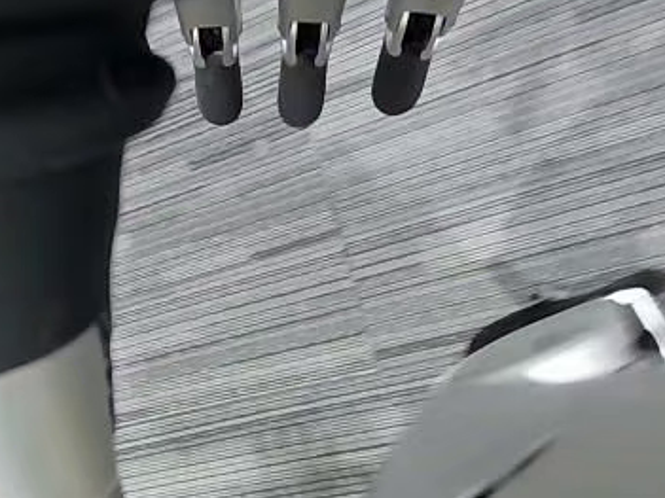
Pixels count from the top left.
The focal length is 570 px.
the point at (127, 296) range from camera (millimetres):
639
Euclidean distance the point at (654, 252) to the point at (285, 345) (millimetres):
330
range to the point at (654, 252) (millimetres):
514
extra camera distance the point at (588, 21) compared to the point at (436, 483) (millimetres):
318
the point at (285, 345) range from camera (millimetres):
587
